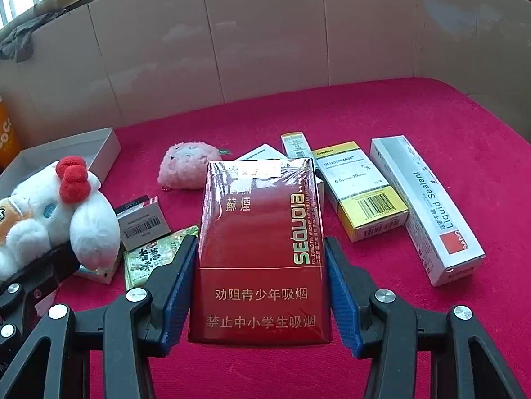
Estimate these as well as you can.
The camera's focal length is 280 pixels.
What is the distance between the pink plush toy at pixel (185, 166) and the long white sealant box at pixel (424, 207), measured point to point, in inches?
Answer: 9.3 in
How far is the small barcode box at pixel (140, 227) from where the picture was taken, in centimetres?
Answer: 23.8 cm
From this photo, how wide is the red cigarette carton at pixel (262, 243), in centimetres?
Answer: 5.0 cm
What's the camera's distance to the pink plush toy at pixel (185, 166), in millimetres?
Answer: 287 mm
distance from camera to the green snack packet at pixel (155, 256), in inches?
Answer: 9.0 in
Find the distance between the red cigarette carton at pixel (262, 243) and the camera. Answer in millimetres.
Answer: 105 mm
